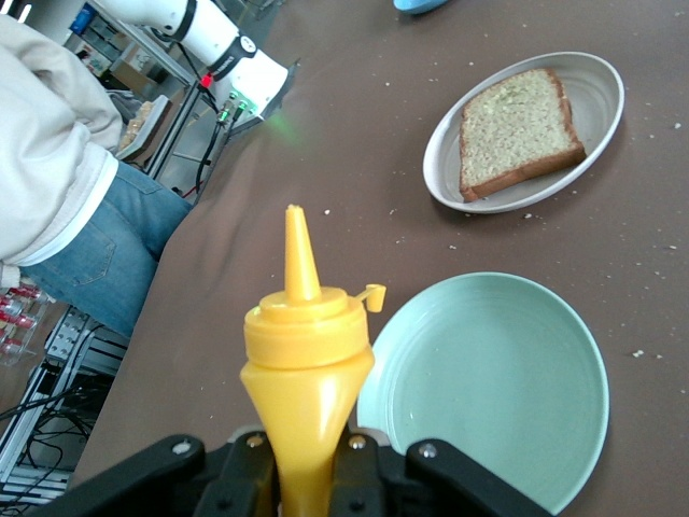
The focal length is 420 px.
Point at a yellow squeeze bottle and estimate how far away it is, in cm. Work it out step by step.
Location: (309, 354)
Opposite edges: (246, 347), (362, 383)
Span in pixels = sqrt((362 - 246)^2 + (383 - 347)^2) = 121 px
Actual span ≈ 3.5 cm
Distance from the camera = focal length * actual span / span in pixels = 420 * 3.5 / 121 = 12.1 cm
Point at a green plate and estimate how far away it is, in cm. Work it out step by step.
Location: (489, 366)
Opposite edges: (382, 333), (607, 422)
Span in pixels = sqrt((607 - 382)^2 + (422 - 333)^2) = 242 px
Actual span ≈ 19.1 cm
Distance from the camera = focal length * actual span / span in pixels = 420 * 19.1 / 242 = 33.1 cm
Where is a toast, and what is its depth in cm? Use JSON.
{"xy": [518, 134], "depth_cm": 41.0}
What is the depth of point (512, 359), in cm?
32.3
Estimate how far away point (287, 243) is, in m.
0.126
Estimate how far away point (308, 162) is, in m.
0.726
